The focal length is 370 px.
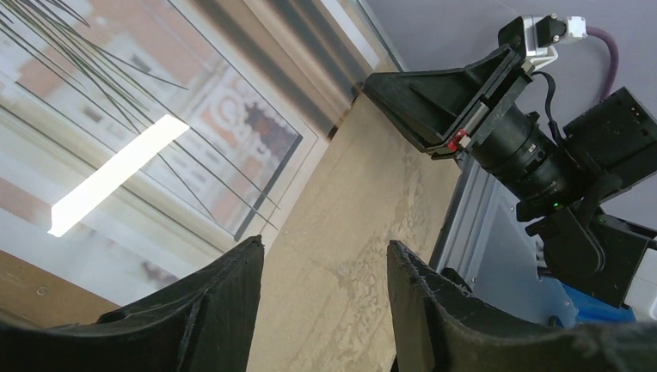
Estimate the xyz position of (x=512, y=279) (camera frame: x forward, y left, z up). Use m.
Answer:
(0.586, -0.301, -0.153)

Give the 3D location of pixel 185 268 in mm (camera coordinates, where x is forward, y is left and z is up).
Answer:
(240, 91, -53)

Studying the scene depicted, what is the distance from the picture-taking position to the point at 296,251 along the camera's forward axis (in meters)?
0.303

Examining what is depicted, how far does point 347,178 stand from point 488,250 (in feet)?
0.998

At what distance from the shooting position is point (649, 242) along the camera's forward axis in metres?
0.254

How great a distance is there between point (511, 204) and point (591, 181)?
0.312 m

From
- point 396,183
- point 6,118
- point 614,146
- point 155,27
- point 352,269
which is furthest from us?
point 396,183

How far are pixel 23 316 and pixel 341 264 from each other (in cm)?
22.0

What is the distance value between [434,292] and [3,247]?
0.205 meters

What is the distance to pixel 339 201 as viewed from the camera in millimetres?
337

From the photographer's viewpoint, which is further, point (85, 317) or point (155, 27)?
point (155, 27)

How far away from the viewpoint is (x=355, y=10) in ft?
1.192

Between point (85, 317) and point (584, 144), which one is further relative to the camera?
point (584, 144)

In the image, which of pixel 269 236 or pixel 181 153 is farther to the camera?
pixel 269 236

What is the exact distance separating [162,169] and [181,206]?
2.6 centimetres

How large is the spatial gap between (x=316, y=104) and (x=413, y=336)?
249 millimetres

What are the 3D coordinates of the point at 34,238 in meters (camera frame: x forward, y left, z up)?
(0.191, 0.147, -0.026)

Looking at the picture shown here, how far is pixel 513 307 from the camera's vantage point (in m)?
0.583

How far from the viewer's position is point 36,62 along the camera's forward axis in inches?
7.59

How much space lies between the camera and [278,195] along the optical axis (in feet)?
0.944

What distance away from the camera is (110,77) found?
215 millimetres

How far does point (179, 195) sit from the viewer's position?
23.9cm

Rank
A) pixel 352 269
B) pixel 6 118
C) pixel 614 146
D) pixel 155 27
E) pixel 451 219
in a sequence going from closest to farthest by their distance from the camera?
pixel 6 118 → pixel 155 27 → pixel 614 146 → pixel 352 269 → pixel 451 219
